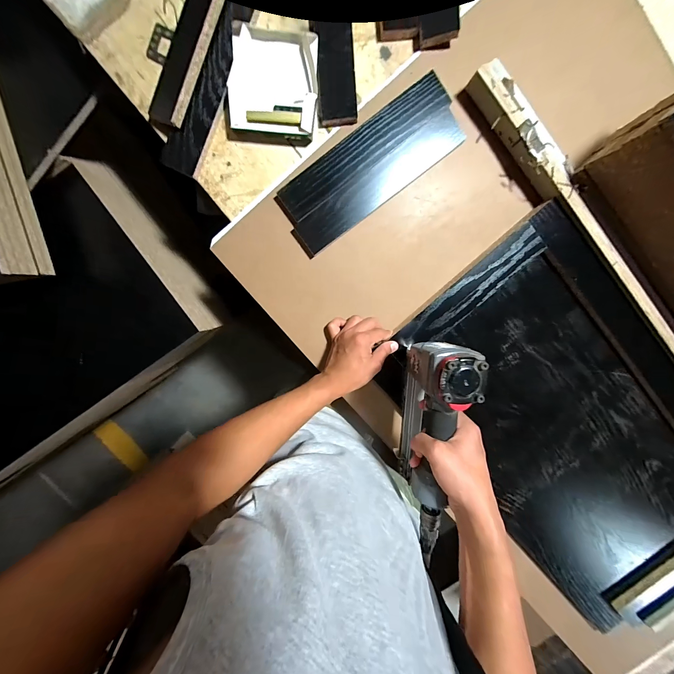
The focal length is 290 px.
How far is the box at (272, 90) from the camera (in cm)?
43.0
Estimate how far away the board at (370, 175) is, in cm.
45.6
